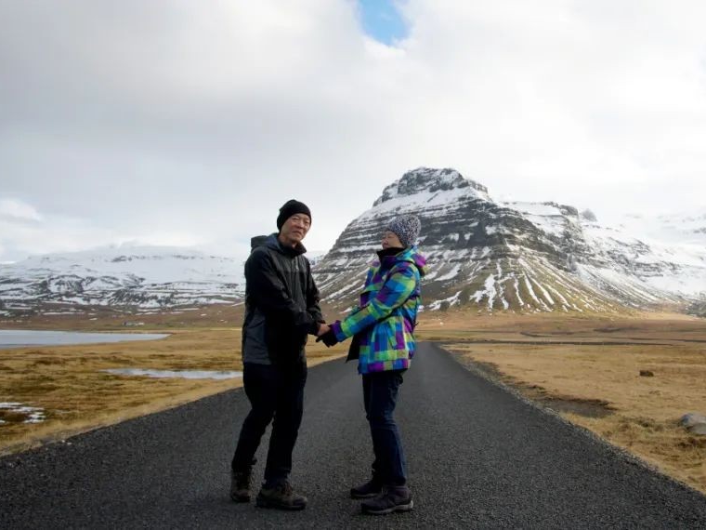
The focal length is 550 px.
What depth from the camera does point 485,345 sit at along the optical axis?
72466mm

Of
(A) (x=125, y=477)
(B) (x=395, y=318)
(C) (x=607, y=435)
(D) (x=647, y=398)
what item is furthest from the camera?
(D) (x=647, y=398)

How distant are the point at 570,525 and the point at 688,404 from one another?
16578 millimetres

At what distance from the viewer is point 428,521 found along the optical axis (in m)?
5.80

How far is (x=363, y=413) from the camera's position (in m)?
13.8

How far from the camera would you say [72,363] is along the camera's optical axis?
1749 inches

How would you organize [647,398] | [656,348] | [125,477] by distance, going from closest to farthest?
[125,477], [647,398], [656,348]

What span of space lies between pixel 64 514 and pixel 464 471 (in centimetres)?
507

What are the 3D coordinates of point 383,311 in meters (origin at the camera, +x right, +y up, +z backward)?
(0.34, -0.52, -6.10)

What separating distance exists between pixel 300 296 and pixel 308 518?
2.45 m

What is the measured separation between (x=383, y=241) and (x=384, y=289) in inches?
23.0

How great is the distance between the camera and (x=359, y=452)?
30.3 ft

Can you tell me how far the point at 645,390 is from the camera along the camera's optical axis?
23879 mm

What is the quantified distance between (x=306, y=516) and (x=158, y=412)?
33.5ft

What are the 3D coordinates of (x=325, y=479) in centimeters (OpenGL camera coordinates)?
(-36, -289, -745)

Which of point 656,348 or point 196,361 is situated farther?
point 656,348

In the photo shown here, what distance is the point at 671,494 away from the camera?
690 centimetres

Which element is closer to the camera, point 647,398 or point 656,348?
point 647,398

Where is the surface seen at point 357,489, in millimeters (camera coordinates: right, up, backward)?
(56, -2654, -6518)

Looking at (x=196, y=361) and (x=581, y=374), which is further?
(x=196, y=361)

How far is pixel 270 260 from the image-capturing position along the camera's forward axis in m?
6.29

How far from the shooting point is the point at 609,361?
44.5 meters

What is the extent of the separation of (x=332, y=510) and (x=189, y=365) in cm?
3864
